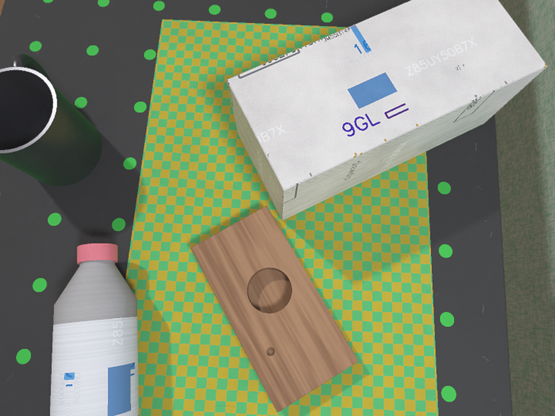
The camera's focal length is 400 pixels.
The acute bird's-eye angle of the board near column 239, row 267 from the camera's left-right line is 60 deg.
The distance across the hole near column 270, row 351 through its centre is 0.007 m.
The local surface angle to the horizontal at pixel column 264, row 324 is 0 deg.
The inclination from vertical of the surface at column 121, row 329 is 33 deg.
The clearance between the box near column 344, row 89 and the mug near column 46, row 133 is 0.130 m.
